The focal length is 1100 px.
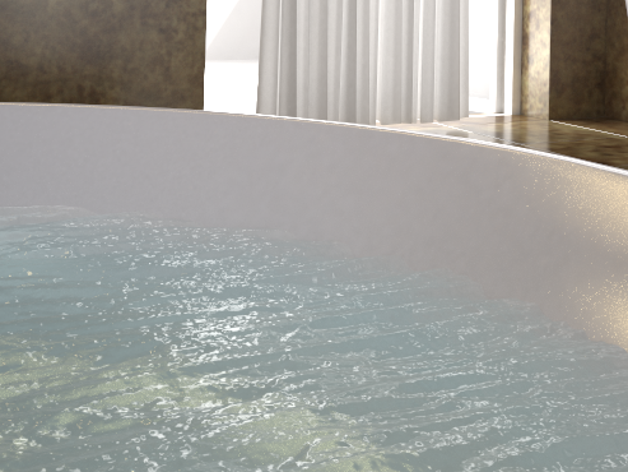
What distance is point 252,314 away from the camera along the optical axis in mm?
1073

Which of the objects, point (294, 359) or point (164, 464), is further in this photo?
point (294, 359)

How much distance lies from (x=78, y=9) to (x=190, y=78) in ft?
1.00

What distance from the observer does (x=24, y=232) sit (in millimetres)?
1357

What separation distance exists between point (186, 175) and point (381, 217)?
0.30 m

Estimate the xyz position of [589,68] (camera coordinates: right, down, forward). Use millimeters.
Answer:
(779, -456, 3084)

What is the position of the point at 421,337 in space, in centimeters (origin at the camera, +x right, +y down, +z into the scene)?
(9, 9, 101)

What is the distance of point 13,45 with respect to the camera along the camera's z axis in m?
2.43

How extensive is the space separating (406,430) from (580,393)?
0.51ft

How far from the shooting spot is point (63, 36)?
2466mm

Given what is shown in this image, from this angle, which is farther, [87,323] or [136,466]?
[87,323]

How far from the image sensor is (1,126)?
154 cm

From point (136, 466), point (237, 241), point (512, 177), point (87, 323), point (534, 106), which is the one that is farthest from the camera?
point (534, 106)

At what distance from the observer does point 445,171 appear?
49.9 inches

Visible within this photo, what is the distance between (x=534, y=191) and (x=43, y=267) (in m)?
0.51

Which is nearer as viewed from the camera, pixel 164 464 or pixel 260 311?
pixel 164 464

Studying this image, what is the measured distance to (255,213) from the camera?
1.40m

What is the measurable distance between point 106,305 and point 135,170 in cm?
40

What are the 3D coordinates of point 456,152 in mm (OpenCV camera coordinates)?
(161, -91, 1271)

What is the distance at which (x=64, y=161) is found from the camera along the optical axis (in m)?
1.52

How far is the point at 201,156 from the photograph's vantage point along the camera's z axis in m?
1.47

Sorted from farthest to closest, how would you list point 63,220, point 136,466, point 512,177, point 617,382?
point 63,220 > point 512,177 > point 617,382 > point 136,466

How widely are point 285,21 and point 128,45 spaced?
36 cm
